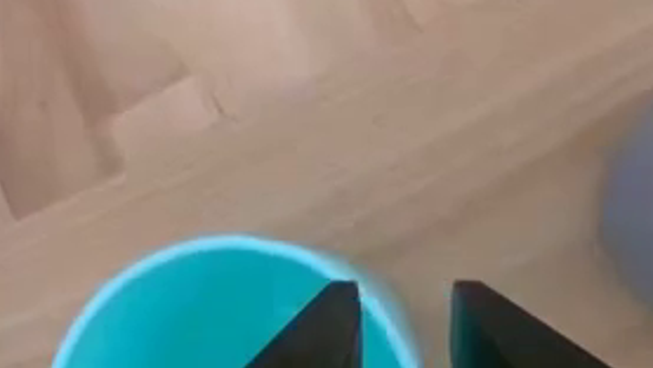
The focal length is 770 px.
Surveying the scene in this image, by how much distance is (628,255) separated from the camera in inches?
8.31

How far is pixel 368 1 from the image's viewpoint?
1.009 feet

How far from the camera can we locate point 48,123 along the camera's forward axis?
321 mm

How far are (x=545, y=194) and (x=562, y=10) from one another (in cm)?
6.2

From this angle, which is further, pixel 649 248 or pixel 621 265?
pixel 621 265

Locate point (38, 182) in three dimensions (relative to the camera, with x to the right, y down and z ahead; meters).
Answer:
(-0.118, 0.000, 0.319)

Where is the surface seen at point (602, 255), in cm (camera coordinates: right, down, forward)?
(8.8, 2.3, 24.1)

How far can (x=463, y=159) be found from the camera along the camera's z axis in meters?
0.25

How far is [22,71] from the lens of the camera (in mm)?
325

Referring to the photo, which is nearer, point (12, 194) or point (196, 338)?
point (196, 338)

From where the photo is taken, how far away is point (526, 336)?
0.284ft

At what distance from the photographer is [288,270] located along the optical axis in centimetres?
17.8

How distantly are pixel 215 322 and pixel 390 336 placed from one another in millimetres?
78

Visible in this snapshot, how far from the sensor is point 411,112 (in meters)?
0.26

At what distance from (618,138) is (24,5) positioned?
245mm

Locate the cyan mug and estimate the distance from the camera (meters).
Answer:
[144,357], 0.199 meters

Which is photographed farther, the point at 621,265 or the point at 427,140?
the point at 427,140

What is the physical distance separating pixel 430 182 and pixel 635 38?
0.08 meters
